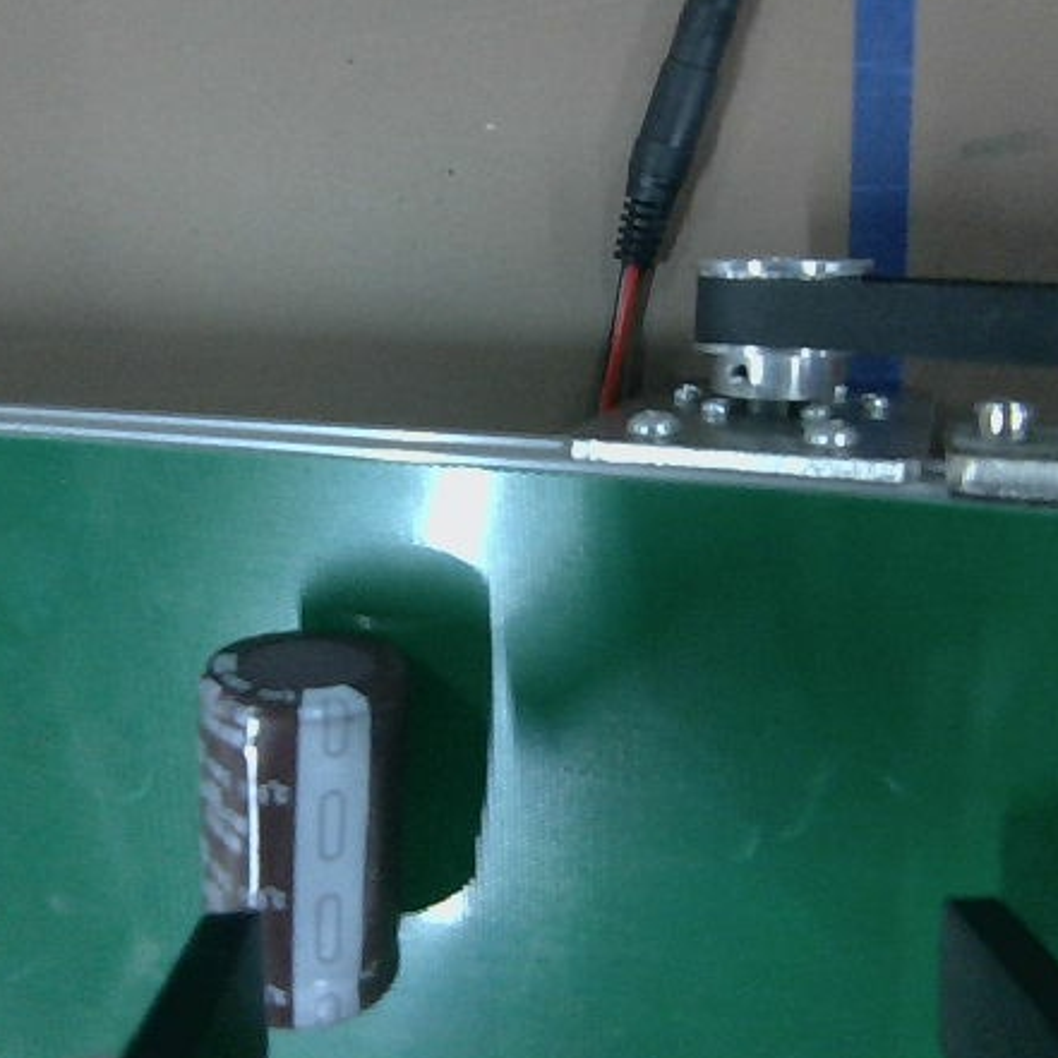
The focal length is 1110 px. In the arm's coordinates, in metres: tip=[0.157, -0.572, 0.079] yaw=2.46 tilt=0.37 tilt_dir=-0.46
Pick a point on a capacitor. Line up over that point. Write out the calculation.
Capacitor: pixel (303, 828)
Spot straight below the gripper: (617, 888)
Gap right in the image ≈ -0.040 m
Gap up in the image ≈ 0.014 m
Image right, in the arm's axes = (cos(yaw), sin(yaw)) = (cos(2.46), sin(2.46)) = (-0.777, 0.630)
Image up, in the arm's axes = (-sin(yaw), cos(yaw)) = (-0.630, -0.777)
Move = gap right * image right + gap up * image up = -0.040 * (-0.777, 0.630) + 0.014 * (-0.630, -0.777) = (0.022, -0.036) m
Target = tip + move = (0.157, -0.572) + (0.022, -0.036) = (0.179, -0.608) m
Length of the move = sqrt(0.022^2 + (-0.036)^2) = 0.042 m
Lined up before the move (within 0.02 m)? 0.042 >= 0.02, so no
